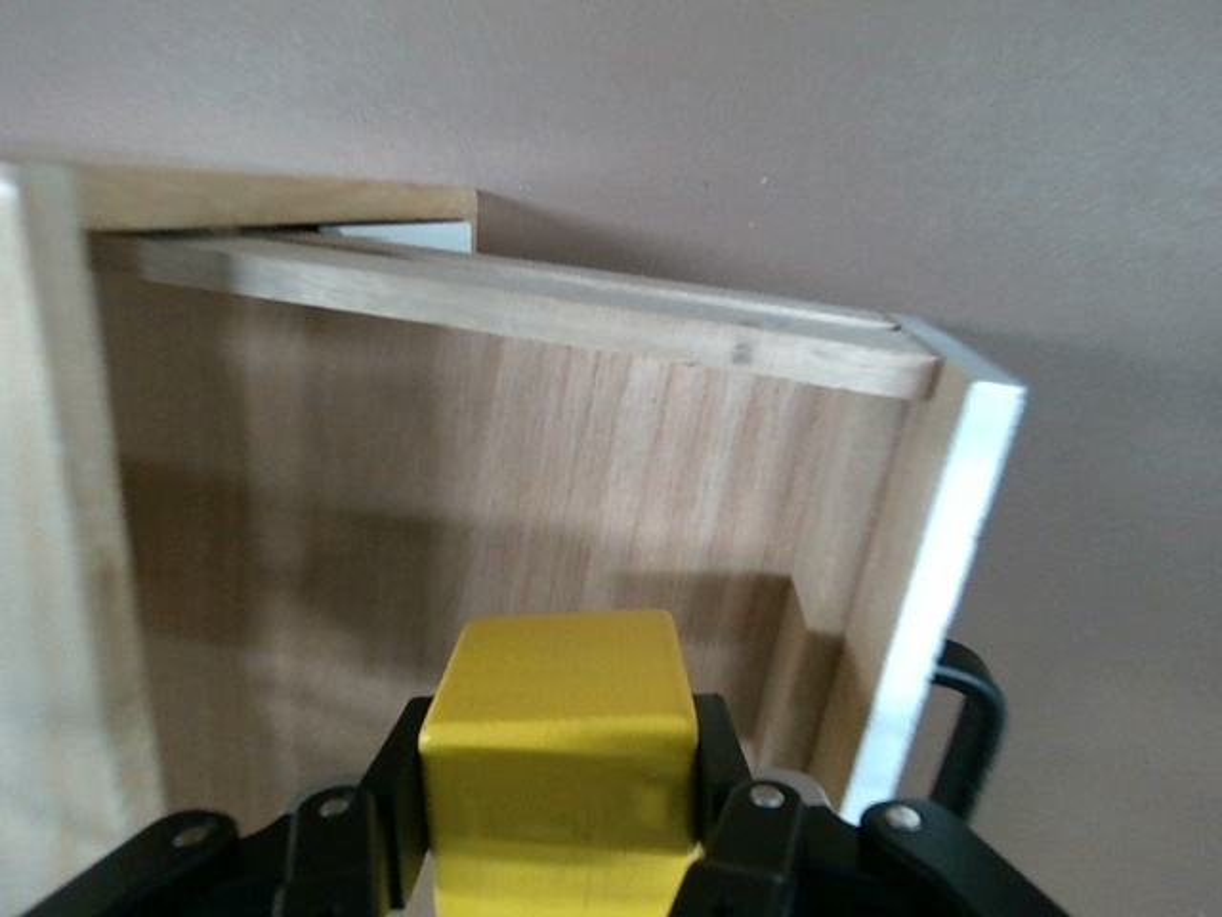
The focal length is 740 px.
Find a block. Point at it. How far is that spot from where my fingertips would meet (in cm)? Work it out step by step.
Where the fingertips would meet: at (567, 730), depth ≈ 16.4 cm
Block: at (558, 736), depth ≈ 13.0 cm
Ahead = object depth − fingertip depth = 13.0 − 16.4 = -3.4 cm
Right of the fingertips ≈ 0.1 cm
Down from the fingertips ≈ -1.1 cm
Straight-line distance = √(ahead² + right² + down²) = √((-3.4)² + 0.1² + (-1.1)²) = 3.6 cm
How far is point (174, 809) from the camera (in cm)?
23.6
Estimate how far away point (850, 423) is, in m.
0.171
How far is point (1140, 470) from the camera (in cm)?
29.3
